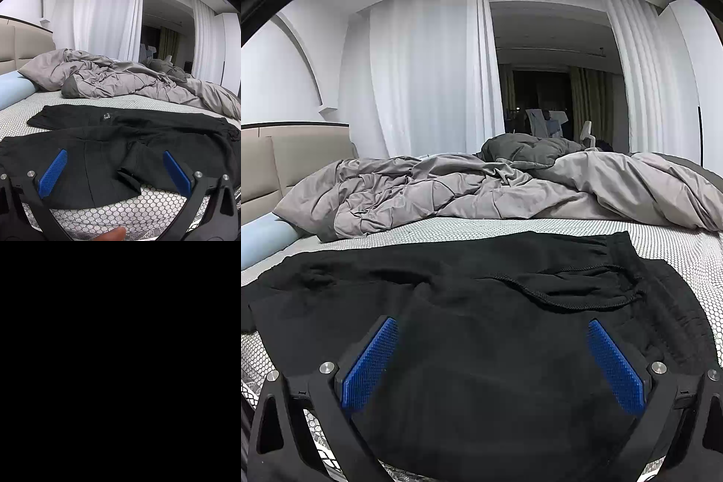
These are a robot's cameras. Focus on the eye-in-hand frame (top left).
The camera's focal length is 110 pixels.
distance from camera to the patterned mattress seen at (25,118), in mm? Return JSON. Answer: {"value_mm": 332}
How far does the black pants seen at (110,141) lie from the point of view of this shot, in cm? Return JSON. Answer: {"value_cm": 26.7}
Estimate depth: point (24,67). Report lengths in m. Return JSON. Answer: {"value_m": 0.534}
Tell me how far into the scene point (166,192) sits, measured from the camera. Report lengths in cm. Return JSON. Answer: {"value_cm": 16.0}
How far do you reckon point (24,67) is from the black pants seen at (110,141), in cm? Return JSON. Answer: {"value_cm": 83.7}
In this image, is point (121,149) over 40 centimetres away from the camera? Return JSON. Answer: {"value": false}
